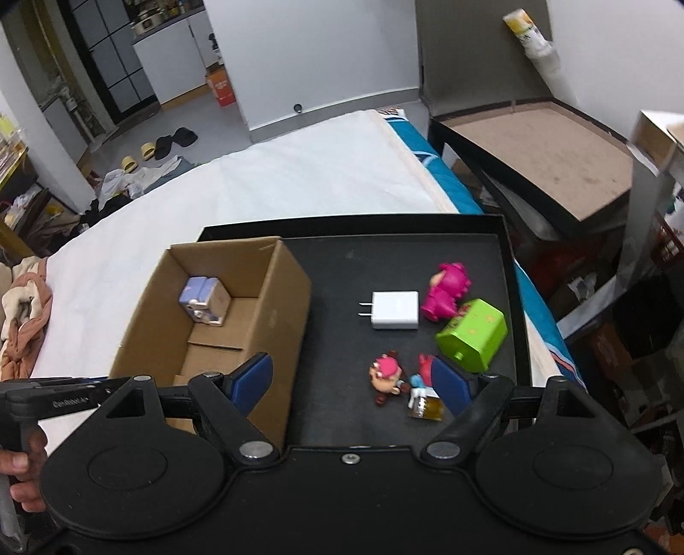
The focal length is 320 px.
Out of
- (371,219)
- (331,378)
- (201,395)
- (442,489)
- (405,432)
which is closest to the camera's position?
(442,489)

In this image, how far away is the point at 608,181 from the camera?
43.6cm

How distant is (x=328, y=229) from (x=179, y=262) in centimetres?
19.6

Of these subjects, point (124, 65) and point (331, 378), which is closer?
point (331, 378)

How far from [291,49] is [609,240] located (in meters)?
1.46

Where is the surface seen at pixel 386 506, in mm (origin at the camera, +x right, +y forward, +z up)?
(6, 42, -37)

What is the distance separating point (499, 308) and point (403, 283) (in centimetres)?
11.6

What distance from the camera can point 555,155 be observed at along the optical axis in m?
0.49

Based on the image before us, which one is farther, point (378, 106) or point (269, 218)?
point (378, 106)

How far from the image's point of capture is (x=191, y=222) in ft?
1.65

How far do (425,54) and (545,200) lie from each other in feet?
1.46

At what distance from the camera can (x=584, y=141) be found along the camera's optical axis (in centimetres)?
52.3

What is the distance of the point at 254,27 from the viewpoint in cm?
102.9

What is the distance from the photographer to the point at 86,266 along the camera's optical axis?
50.7cm

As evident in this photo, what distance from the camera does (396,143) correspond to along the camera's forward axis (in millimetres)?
513

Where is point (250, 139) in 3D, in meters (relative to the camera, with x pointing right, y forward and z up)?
(-0.531, 1.503, 0.752)

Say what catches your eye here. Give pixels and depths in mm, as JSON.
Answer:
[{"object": "pink toy", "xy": [446, 291], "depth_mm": 321}, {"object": "small bottle toy", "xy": [423, 403], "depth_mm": 264}, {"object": "cardboard box", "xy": [274, 308], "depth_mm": 263}, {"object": "open black case", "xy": [535, 162], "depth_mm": 483}, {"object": "white charger", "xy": [394, 310], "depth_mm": 327}, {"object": "green cube", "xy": [472, 334], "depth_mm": 269}]

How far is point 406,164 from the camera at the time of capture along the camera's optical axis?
1.570 ft
